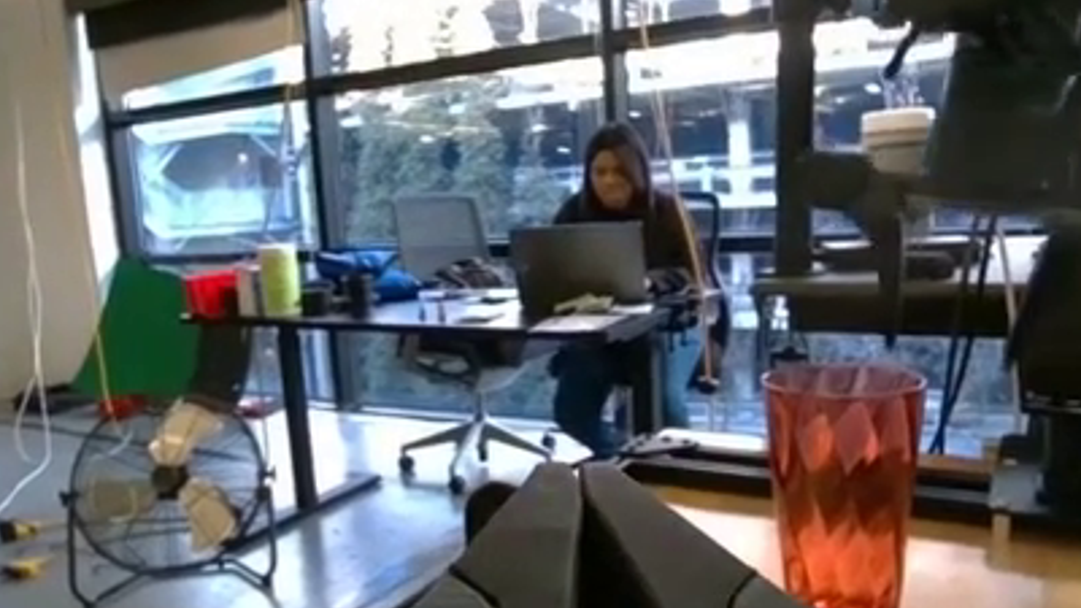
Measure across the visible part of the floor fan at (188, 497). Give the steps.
Physical size: about 62.2 cm
Edges: (68, 514), (268, 486)
Apparent size = sqrt((268 - 68)^2 + (514 - 486)^2) = 202 px
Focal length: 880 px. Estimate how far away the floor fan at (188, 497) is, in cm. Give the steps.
Depth = focal length * physical size / apparent size = 880 * 62.2 / 202 = 271.0 cm
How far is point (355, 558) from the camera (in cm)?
285.4
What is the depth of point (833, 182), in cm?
48.1
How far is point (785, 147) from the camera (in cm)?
106.1
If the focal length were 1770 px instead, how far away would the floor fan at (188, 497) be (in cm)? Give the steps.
Depth = focal length * physical size / apparent size = 1770 * 62.2 / 202 = 545.0 cm
